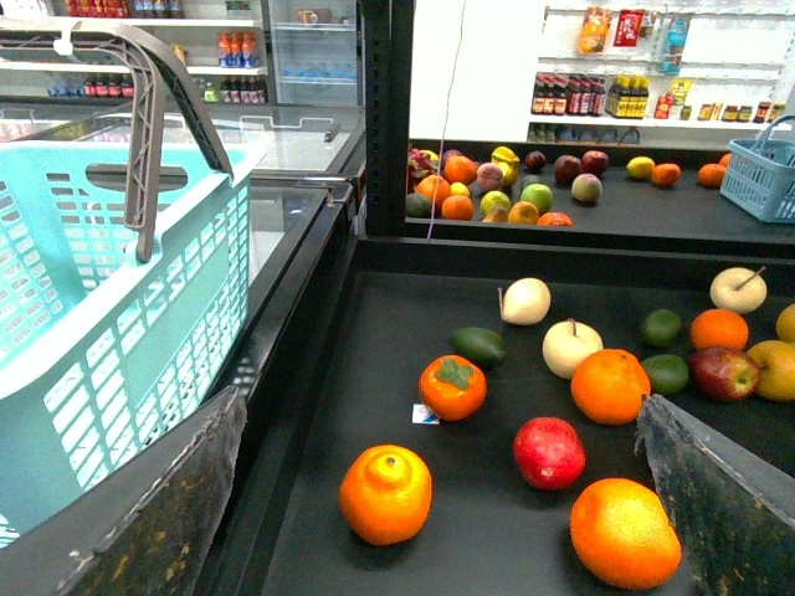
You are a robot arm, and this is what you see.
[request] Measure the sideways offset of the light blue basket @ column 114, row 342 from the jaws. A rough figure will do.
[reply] left: 17 cm
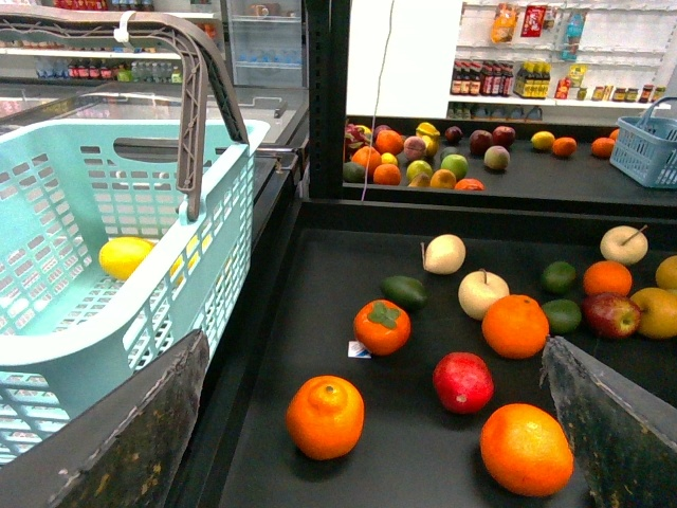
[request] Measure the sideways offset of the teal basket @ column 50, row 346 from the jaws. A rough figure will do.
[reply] left: 13 cm
